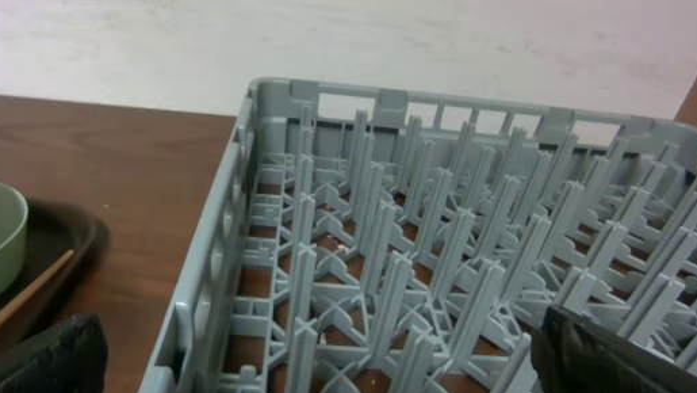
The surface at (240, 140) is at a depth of 0.335 m.
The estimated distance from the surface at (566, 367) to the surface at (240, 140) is 0.287 m.
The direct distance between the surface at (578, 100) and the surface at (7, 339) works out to 0.677 m.
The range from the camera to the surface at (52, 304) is 0.281 m.
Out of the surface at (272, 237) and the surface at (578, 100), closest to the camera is the surface at (272, 237).
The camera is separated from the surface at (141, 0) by 0.512 m.
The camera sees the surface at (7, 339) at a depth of 0.250 m.
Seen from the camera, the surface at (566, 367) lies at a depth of 0.090 m.
